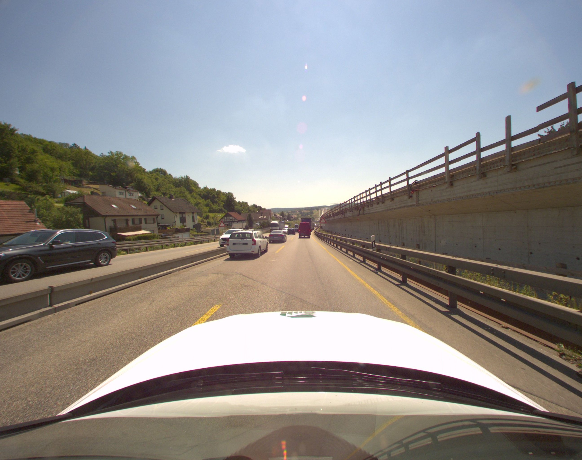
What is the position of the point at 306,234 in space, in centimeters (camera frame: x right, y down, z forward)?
(187, 96, 3581)

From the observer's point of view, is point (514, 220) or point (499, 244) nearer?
point (514, 220)

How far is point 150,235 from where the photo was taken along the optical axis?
42.4 m

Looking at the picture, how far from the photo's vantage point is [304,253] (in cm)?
1352

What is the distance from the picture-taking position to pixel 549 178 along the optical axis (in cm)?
588

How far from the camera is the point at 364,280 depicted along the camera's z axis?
20.5ft

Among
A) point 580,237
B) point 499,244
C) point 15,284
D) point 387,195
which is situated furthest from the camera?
point 387,195

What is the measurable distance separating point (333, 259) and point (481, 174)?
21.6 feet

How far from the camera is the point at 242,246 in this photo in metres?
11.0

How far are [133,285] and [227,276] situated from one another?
8.35 ft

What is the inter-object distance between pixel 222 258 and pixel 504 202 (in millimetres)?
12295

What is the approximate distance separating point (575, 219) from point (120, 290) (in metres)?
12.6

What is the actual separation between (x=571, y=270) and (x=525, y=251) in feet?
8.91

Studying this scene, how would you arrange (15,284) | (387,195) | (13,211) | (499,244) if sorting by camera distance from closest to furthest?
1. (15,284)
2. (499,244)
3. (387,195)
4. (13,211)

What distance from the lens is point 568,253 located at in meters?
6.36

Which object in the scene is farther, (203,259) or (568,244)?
(203,259)

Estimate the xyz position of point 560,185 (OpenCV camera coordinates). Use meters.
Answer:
(6.97, -1.11, 5.72)

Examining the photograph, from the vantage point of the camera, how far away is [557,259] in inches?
262

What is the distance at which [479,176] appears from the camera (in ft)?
25.9

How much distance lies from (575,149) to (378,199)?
1293 cm

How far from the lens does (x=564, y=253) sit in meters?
6.45

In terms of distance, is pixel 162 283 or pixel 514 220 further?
pixel 514 220

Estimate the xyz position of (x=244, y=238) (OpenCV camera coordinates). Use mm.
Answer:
(-2617, 478, 11209)
